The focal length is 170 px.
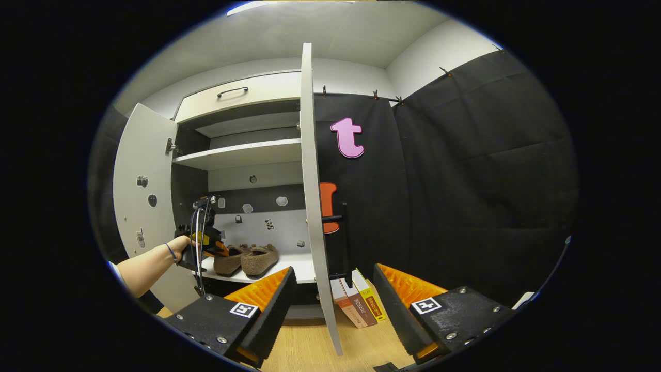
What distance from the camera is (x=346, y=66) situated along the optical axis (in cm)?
144.7

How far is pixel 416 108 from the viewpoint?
0.909 meters

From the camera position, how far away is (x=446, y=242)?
2.348 ft

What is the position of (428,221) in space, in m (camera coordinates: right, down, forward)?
(0.595, 0.216, 0.865)

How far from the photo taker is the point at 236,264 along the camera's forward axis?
43.5 cm

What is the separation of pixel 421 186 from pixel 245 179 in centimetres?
100.4

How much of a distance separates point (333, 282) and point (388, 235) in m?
0.549

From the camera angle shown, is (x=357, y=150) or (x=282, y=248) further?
(x=357, y=150)

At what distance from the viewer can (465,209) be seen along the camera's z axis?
2.077 feet

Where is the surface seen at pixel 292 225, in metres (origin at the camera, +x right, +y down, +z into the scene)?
(-0.177, 0.181, 0.711)

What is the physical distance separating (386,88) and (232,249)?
2118 mm

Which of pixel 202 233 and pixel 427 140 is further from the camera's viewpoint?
pixel 427 140

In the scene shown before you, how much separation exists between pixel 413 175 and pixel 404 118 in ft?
1.660

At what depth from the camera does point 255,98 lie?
1.402 feet

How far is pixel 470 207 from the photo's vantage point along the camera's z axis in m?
0.608

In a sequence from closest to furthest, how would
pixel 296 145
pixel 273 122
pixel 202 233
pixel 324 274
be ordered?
1. pixel 324 274
2. pixel 202 233
3. pixel 296 145
4. pixel 273 122

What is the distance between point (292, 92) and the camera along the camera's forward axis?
448 mm
